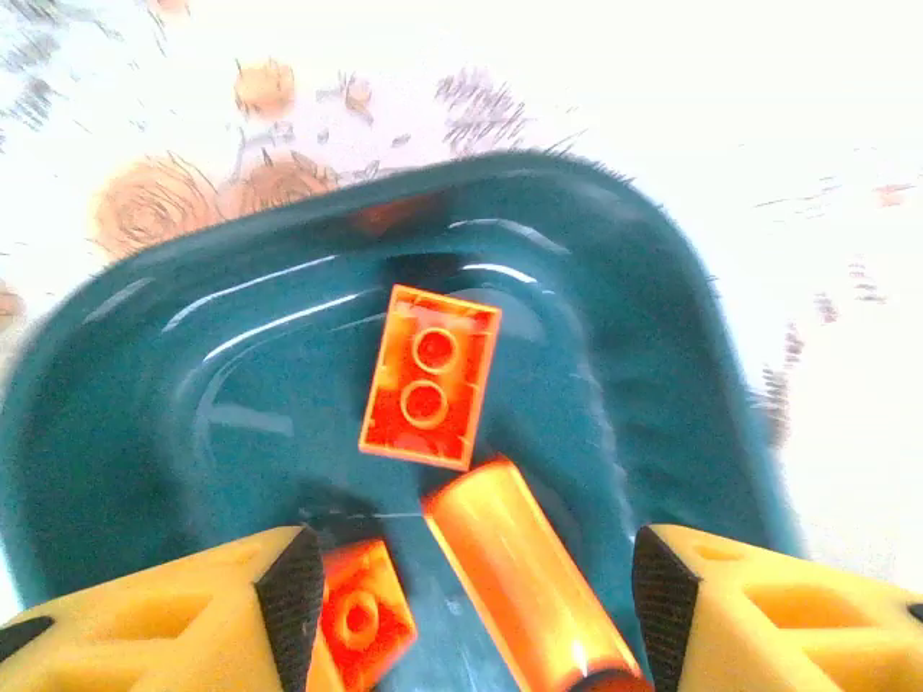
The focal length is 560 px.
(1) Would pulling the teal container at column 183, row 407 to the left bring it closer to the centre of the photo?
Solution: no
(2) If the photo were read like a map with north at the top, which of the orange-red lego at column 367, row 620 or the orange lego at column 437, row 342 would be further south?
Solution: the orange-red lego
